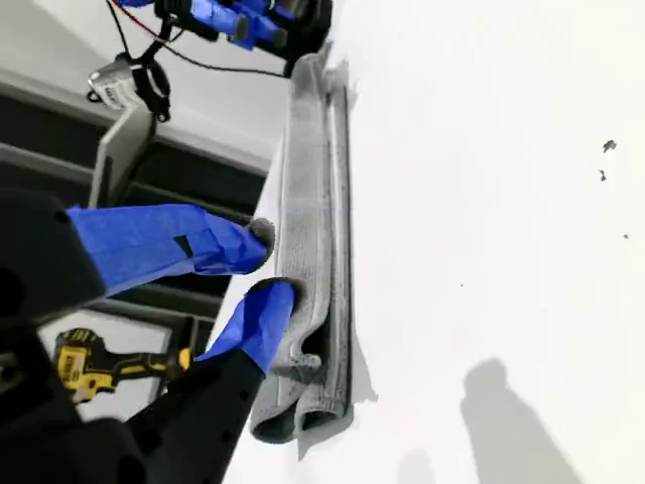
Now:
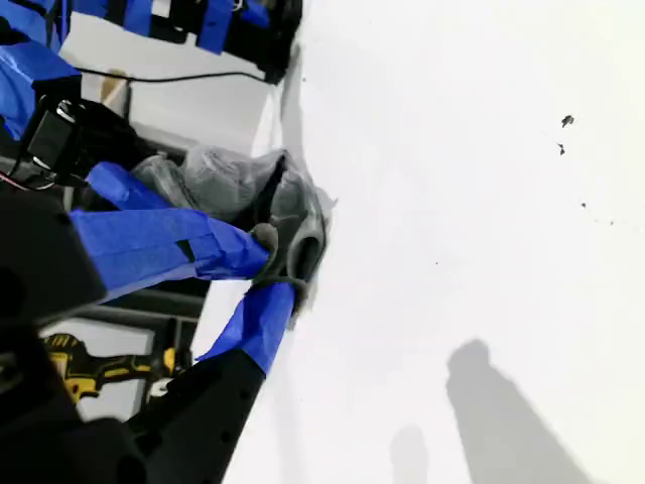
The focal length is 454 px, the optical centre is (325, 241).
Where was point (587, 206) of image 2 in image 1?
[628, 237]
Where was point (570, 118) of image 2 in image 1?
[613, 143]
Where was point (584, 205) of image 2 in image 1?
[626, 236]
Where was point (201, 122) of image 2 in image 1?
[226, 125]
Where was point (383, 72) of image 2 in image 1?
[413, 84]
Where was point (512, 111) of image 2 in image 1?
[548, 132]
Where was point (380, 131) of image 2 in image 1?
[407, 145]
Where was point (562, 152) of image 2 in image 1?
[603, 179]
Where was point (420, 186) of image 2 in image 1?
[448, 203]
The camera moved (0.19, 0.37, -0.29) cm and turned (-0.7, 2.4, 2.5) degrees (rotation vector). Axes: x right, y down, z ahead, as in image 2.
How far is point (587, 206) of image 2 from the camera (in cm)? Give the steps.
Same point in image 1: (628, 237)
Lens distortion: small
With the camera's turn undone = (628, 237) rotated by (0.7, -2.4, -2.5) degrees = (601, 219)
Disparity in x = 601 - 587 = 14 px
Pixels from centre = 601 - 325 = 276 px
Depth = (focal length * move right - pixels from centre * move ahead) / disparity = (454 * 0.19 - 276 * (-0.29)) / 14 = (86.26 - (-80.04)) / 14 = 166.3 / 14 = 11.9 cm
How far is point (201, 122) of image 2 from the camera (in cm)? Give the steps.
Same point in image 1: (226, 125)
Lens distortion: small
With the camera's turn undone = (226, 125) rotated by (0.7, -2.4, -2.5) degrees = (200, 123)
Disparity in x = 200 - 201 = -1 px, too small to triangulate
Depth by eye ≈ 173.3 cm
